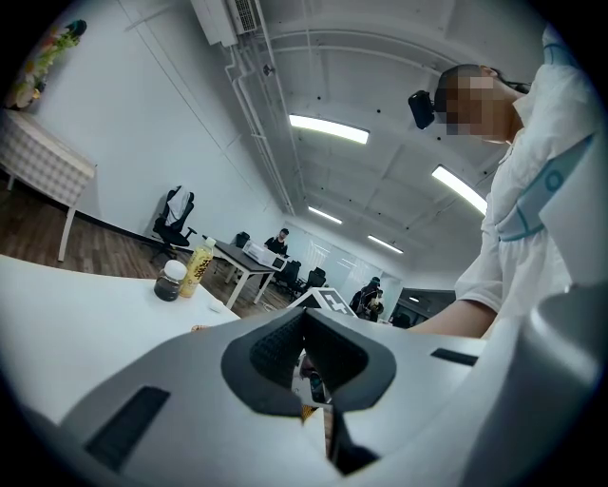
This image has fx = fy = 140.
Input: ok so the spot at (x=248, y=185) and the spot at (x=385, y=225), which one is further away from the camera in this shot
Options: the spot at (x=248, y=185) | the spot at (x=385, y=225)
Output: the spot at (x=385, y=225)
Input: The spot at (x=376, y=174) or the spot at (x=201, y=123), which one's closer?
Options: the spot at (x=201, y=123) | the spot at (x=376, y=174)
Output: the spot at (x=201, y=123)
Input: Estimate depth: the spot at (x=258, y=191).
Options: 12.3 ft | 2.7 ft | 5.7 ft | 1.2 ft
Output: 12.3 ft
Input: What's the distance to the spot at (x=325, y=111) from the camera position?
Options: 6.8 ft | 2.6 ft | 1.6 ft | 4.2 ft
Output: 6.8 ft
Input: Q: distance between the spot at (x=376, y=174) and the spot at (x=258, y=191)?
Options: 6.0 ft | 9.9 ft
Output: 9.9 ft
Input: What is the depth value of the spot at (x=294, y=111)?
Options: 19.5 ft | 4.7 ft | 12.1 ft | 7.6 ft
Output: 7.6 ft
